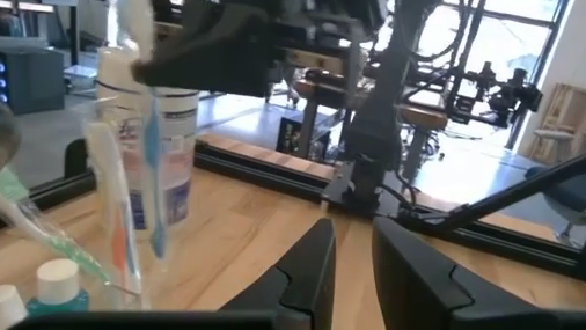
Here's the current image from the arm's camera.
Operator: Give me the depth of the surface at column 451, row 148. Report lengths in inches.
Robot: 167.2 inches
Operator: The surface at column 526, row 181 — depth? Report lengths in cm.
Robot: 52.9 centimeters
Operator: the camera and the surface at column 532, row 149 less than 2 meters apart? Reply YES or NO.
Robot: NO
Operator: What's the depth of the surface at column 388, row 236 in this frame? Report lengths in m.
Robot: 0.088 meters
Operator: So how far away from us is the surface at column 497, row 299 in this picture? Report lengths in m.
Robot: 0.059 meters
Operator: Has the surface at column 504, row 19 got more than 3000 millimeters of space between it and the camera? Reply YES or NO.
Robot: YES
